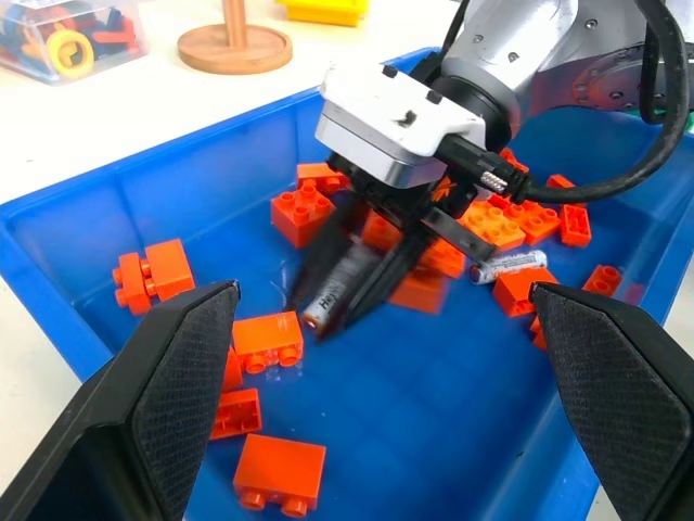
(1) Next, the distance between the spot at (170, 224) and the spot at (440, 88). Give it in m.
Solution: about 0.164 meters
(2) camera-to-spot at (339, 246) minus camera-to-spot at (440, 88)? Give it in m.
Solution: about 0.032 meters
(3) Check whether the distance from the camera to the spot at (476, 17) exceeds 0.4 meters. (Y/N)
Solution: N
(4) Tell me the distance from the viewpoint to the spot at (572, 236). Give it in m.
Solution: about 0.266 meters
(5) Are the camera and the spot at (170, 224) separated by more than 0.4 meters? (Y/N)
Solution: N
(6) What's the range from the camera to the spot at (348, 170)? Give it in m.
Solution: about 0.195 meters
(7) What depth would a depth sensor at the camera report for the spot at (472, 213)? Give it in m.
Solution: about 0.272 meters
